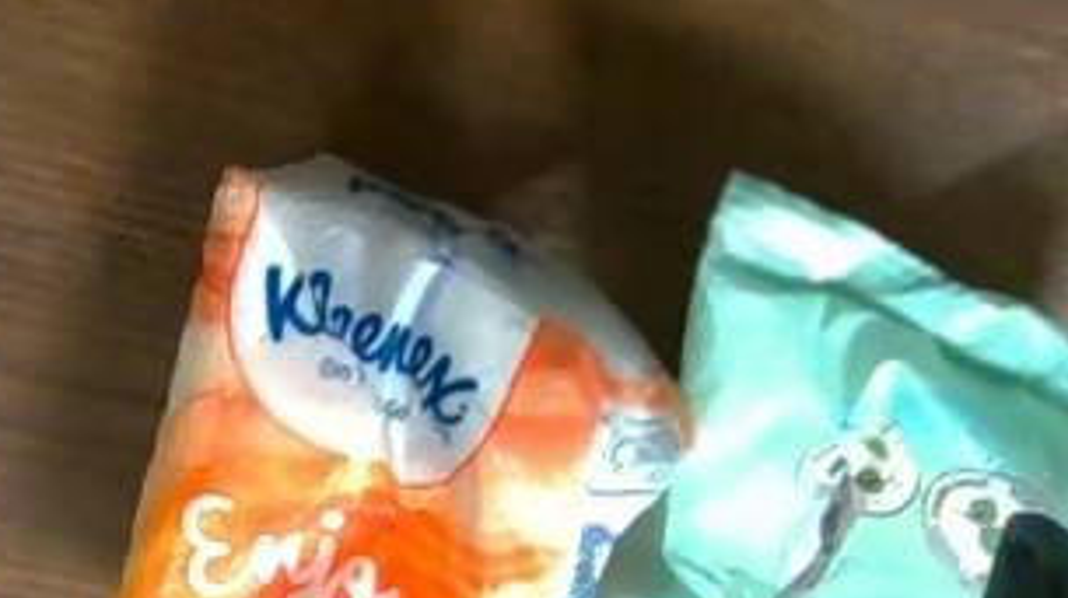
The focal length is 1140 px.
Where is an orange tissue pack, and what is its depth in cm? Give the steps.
Pixel: (369, 505)
Endpoints: (153, 460), (597, 576)
Apparent size = sqrt((597 - 153)**2 + (576 - 460)**2) = 459 px
Physical size ~ 5.2 cm
Distance = focal length * physical size / apparent size = 1140 * 5.2 / 459 = 12.9 cm
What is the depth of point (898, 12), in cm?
14.6
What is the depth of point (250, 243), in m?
0.122
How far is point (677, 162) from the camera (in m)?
0.149
